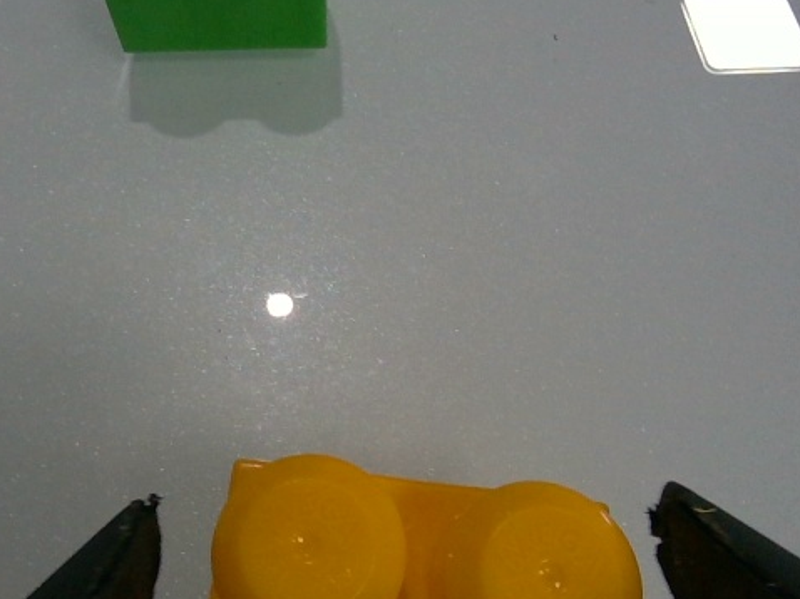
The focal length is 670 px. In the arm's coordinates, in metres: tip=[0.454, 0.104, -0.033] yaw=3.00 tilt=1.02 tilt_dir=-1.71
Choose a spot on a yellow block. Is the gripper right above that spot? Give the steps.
Yellow block: pixel (420, 583)
Going straight down, the gripper lands at: (386, 490)
Error right in the picture ≈ 0.005 m
Error up in the picture ≈ -0.013 m
Picture right, in the arm's axes = (cos(yaw), sin(yaw)) = (cos(3.00), sin(3.00)) = (-0.990, 0.141)
Picture up, in the arm's axes = (-sin(yaw), cos(yaw)) = (-0.141, -0.990)
Move = error right × picture right + error up × picture up = 0.005 × (-0.990, 0.141) + (-0.013) × (-0.141, -0.990) = (-0.003, 0.014) m
New position = tip + move = (0.454, 0.104) + (-0.003, 0.014) = (0.451, 0.118) m
Length of the move = √((-0.003)² + 0.014²) = 0.014 m
Lined up (within 0.02 m)? 0.014 < 0.02, so yes
